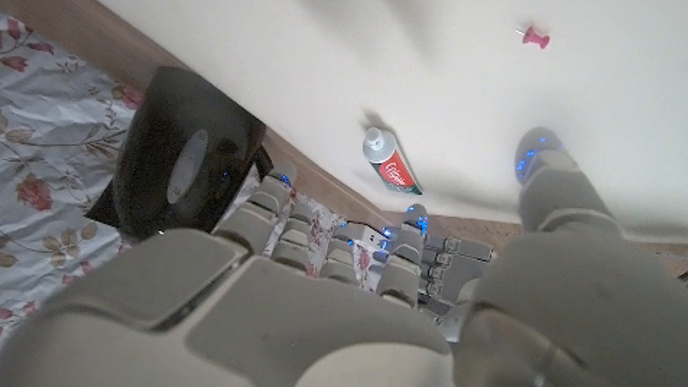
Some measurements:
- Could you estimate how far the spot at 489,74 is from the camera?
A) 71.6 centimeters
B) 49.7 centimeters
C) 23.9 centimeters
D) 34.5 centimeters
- C) 23.9 centimeters
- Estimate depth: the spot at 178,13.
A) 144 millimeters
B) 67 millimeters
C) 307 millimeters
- C) 307 millimeters
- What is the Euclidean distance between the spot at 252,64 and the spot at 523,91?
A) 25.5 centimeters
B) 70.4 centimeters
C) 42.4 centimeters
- A) 25.5 centimeters
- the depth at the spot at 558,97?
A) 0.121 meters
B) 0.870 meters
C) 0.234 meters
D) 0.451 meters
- C) 0.234 meters
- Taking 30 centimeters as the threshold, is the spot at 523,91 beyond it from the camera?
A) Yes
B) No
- B) No
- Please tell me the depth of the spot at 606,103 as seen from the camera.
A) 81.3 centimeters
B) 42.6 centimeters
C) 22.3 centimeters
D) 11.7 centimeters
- C) 22.3 centimeters
